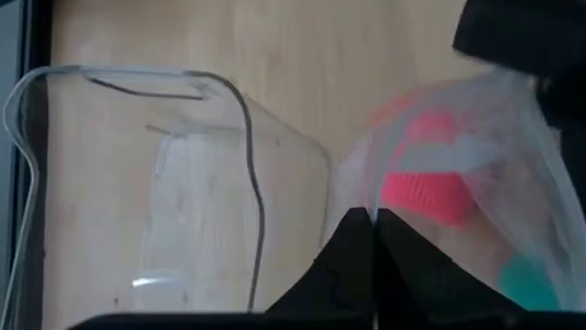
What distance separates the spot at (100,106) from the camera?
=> 38 centimeters
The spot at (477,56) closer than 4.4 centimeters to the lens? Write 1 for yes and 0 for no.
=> 0
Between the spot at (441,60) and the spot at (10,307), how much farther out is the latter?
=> 14 centimeters
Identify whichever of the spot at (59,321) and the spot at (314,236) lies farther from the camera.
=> the spot at (59,321)
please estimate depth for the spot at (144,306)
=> 33 centimeters
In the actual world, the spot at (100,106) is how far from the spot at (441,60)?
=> 29 centimeters
